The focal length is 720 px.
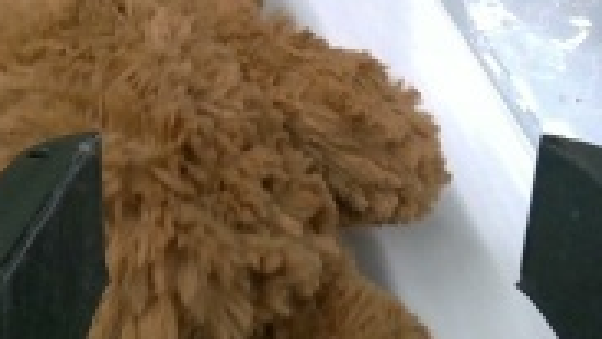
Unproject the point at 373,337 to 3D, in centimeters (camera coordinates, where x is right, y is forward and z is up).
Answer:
(1.7, 17.5, -4.0)

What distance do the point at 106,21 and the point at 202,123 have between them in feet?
0.138

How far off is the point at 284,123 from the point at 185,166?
70 mm

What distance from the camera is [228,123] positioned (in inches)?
6.52

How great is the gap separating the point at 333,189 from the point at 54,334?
0.528 ft

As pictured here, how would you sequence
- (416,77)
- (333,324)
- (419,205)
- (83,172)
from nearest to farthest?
(83,172), (333,324), (419,205), (416,77)

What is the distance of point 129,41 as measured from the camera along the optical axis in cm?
16.7

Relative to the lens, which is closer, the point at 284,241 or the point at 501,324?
the point at 284,241

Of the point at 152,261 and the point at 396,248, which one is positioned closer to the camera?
the point at 152,261

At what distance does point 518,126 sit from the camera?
32.1 cm

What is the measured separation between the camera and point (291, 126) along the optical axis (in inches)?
8.51

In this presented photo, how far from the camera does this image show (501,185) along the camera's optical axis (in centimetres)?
30.7

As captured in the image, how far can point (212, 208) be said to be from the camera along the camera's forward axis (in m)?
0.145

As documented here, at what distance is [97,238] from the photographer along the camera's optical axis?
0.309 feet

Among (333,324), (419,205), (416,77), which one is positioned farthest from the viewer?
(416,77)

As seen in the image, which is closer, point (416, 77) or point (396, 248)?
point (396, 248)

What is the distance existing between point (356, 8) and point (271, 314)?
0.241 metres

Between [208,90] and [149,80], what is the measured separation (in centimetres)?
1.9

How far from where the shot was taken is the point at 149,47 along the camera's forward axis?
0.166m

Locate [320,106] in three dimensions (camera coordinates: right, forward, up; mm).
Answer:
(6, 215, 19)

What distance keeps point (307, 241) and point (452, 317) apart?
0.129 m

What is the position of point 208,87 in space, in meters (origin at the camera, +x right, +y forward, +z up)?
(-0.022, 0.169, 0.020)

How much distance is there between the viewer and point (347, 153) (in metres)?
0.222
